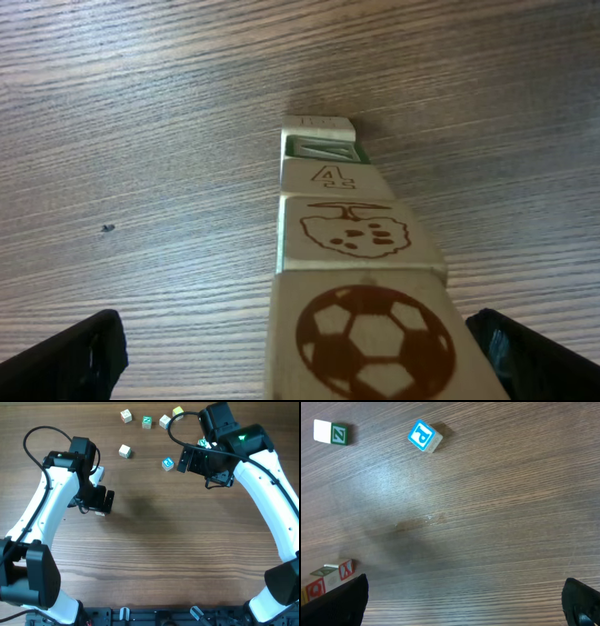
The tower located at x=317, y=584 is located 307 mm from the end effector's fingertips.
